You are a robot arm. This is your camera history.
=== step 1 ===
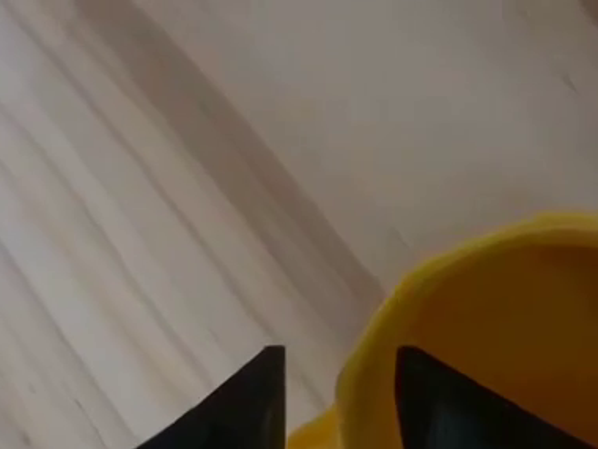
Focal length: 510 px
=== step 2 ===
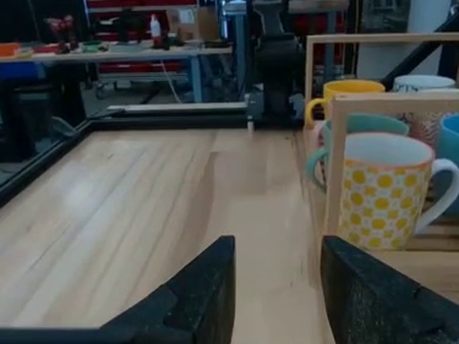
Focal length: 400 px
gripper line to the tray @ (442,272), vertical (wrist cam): down by 0.125 metres
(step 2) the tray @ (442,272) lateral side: right
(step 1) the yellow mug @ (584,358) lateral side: right
